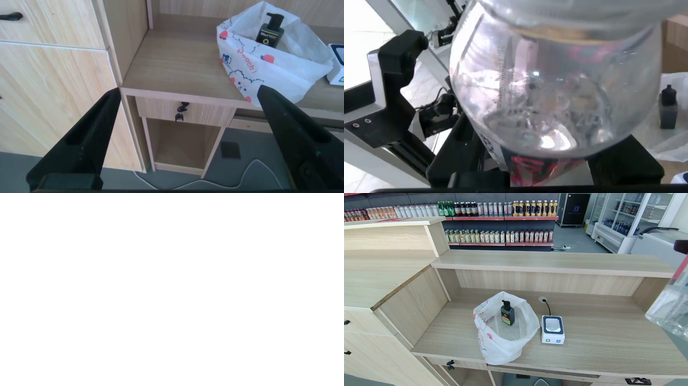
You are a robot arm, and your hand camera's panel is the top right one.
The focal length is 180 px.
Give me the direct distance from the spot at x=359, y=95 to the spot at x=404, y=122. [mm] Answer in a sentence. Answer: The estimated distance from the spot at x=404, y=122 to the spot at x=359, y=95 is 79 millimeters.
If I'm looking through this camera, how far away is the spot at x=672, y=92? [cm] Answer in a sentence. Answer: The depth of the spot at x=672, y=92 is 45.8 centimeters.
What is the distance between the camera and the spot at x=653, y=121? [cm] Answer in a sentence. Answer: Along the camera's viewing axis, the spot at x=653, y=121 is 54.7 centimeters out.
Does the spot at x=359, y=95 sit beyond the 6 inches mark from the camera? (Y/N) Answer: Y
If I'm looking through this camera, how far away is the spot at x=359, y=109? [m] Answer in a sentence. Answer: The spot at x=359, y=109 is at a depth of 0.270 meters.
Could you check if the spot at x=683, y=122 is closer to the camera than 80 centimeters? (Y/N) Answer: Y
